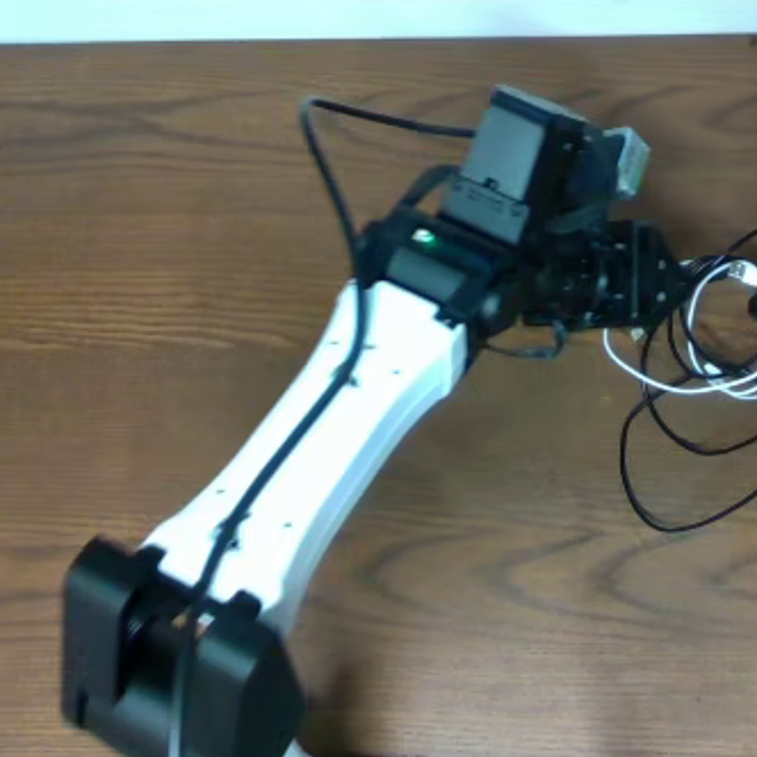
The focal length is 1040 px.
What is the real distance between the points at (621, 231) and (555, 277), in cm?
6.1
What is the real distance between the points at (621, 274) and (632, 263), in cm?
1.1
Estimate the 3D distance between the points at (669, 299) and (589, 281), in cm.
8.2
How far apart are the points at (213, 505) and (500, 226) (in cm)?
22.3
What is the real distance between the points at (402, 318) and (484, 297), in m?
0.05
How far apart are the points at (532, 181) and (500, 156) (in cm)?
2.4
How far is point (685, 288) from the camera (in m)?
0.72
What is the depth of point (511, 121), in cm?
55.8
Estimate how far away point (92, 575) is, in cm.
42.7
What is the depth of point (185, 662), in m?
0.47
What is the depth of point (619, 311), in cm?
65.8
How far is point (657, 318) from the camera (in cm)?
67.8
